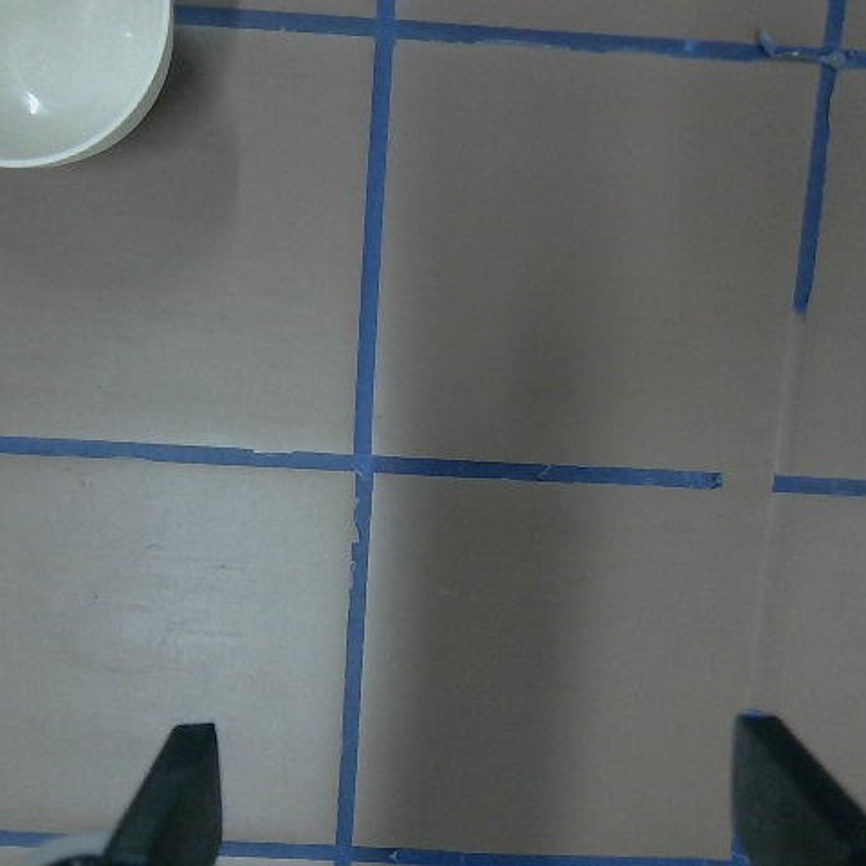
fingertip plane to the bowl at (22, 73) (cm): 31
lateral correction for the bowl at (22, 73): left
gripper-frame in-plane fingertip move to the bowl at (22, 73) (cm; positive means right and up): [-22, 22]
